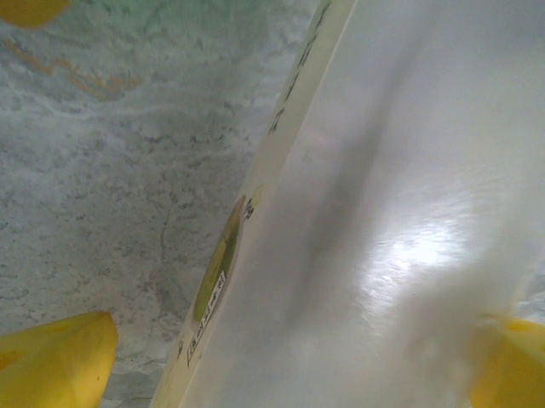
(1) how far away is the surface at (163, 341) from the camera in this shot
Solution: 10.3 centimetres
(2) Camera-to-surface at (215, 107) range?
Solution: 9.4 centimetres
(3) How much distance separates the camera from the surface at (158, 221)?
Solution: 9.7 centimetres
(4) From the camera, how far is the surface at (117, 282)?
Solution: 9.7 centimetres
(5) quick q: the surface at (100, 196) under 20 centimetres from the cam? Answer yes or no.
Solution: yes
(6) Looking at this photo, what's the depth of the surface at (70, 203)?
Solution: 9.1 centimetres
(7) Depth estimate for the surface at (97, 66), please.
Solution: 8.7 centimetres
